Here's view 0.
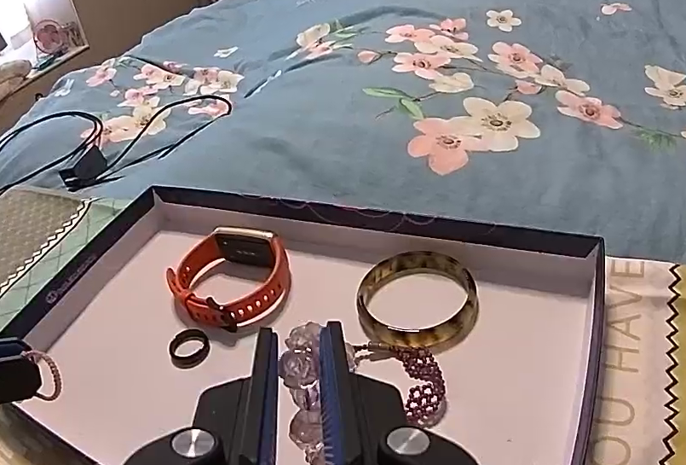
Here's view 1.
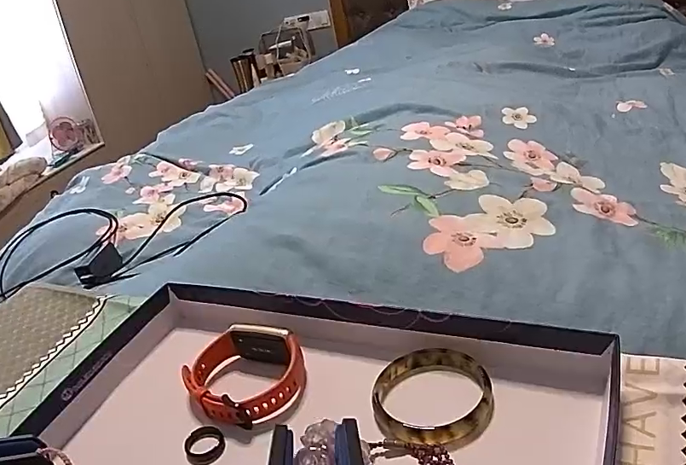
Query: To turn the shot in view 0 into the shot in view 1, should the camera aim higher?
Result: yes
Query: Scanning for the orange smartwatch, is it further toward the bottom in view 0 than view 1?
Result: no
